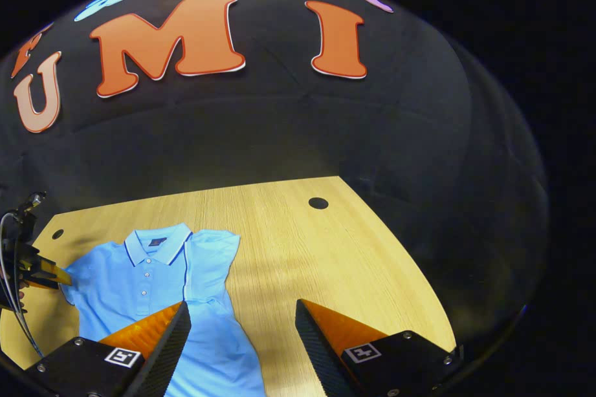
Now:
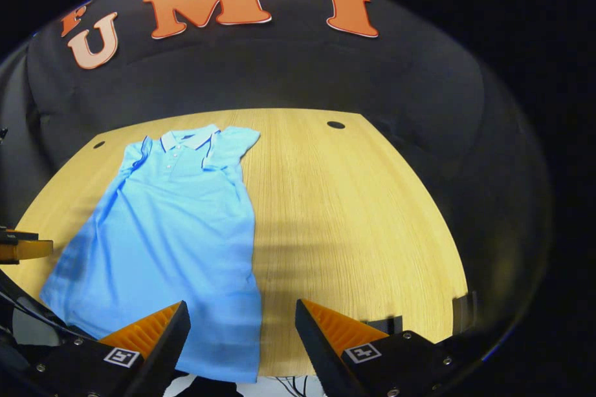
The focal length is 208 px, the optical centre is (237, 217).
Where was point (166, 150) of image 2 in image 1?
[135, 263]
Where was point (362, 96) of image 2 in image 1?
[340, 154]
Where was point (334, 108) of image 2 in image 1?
[311, 174]
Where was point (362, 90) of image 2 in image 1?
[342, 150]
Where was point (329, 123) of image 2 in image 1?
[310, 201]
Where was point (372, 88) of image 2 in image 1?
[353, 146]
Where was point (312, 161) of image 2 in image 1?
[305, 273]
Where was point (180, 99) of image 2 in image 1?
[139, 178]
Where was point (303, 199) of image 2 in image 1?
hidden
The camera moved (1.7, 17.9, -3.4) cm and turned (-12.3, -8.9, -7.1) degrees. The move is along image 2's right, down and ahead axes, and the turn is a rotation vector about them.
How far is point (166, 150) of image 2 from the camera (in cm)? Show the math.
Match in image 1: (135, 263)
Lens distortion: too large to triangulate
Depth ≈ 45.8 cm
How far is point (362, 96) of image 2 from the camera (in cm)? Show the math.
Match in image 1: (340, 154)
Lens distortion: too large to triangulate
Depth ≈ 47.4 cm
